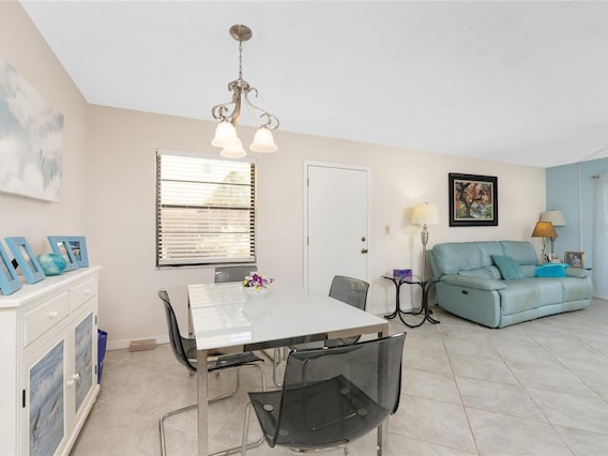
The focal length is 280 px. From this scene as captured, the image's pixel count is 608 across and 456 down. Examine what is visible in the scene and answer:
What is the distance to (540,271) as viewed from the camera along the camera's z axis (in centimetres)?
441

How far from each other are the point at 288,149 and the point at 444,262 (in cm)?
272

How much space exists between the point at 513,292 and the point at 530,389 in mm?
1612

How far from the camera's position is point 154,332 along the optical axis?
2843 millimetres

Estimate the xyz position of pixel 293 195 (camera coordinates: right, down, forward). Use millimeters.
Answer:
(-141, -412, 3495)

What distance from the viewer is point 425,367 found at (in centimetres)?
251

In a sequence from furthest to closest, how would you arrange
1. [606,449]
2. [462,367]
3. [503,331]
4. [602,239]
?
[602,239], [503,331], [462,367], [606,449]

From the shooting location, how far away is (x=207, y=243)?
307 cm

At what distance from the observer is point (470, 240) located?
4.84m

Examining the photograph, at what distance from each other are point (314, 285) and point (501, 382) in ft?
6.60

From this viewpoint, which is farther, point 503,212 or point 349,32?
point 503,212

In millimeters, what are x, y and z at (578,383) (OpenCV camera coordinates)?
(2141, 1220, 2297)

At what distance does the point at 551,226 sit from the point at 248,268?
5482 mm

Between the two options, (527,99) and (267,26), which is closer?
(267,26)

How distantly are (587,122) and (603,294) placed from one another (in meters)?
3.34

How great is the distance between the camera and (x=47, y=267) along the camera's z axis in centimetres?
141

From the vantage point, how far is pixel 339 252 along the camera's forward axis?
3.80 meters

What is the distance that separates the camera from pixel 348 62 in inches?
82.2

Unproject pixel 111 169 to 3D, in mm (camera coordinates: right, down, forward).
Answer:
(-1934, -586, 2685)

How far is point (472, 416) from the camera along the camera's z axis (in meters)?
1.86

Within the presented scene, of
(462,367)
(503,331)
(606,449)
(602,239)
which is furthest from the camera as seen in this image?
(602,239)

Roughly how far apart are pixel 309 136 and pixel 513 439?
10.8 ft

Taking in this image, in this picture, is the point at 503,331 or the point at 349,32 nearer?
the point at 349,32
